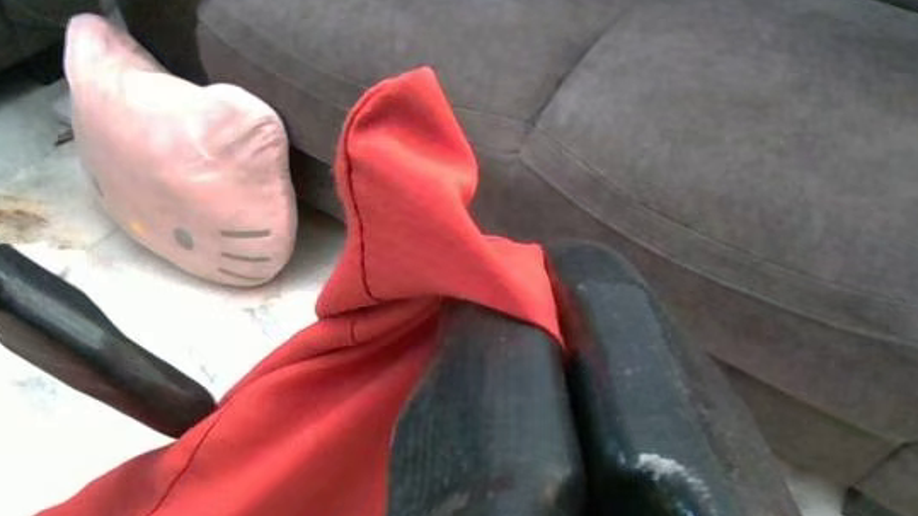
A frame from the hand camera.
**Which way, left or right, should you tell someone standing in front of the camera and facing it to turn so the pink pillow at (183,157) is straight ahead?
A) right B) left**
A)

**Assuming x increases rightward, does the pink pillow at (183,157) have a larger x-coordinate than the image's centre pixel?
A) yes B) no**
B)

